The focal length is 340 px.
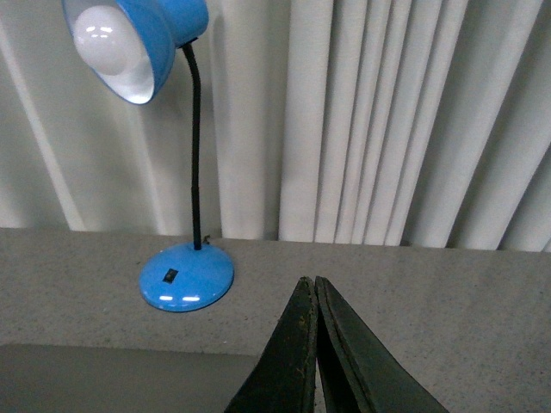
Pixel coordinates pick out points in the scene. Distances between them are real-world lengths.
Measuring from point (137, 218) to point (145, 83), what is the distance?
0.352m

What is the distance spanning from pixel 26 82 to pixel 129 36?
0.832 ft

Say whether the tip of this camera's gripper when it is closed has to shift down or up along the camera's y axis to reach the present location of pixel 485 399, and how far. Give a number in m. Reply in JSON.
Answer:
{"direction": "down", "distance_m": 0.185}

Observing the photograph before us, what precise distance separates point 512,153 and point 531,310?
0.227 meters

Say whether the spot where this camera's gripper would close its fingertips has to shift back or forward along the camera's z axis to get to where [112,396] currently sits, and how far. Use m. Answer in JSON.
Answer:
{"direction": "forward", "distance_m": 0.260}

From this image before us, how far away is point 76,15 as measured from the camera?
1.035 feet

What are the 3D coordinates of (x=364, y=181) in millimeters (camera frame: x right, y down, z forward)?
(137, -44, 530)

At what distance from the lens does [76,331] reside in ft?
1.425

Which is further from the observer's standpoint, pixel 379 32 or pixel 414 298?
pixel 414 298

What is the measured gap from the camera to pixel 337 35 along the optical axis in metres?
0.411

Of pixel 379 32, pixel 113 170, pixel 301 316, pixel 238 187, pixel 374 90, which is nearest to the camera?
pixel 301 316

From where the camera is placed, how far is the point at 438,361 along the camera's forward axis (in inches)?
16.16

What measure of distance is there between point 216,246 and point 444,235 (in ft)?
1.284

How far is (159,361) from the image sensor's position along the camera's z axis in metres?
0.396

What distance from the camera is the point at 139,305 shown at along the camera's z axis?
1.558 ft

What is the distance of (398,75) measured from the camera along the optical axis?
438mm

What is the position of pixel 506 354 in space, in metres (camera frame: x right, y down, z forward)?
(0.286, 0.178, 0.421)

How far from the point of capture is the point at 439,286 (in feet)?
1.704

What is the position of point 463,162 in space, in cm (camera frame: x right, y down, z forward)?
(27.8, -7.2, 50.5)

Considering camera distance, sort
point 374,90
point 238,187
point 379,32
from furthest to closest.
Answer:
1. point 238,187
2. point 374,90
3. point 379,32

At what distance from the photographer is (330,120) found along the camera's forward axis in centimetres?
47.2

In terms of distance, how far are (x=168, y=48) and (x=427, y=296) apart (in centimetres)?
46.5

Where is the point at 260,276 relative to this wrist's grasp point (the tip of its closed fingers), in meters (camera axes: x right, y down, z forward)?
(-0.032, 0.079, 0.428)

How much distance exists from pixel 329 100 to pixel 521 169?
307mm

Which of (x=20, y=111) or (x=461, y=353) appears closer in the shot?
(x=461, y=353)

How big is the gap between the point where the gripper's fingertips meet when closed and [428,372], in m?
0.382
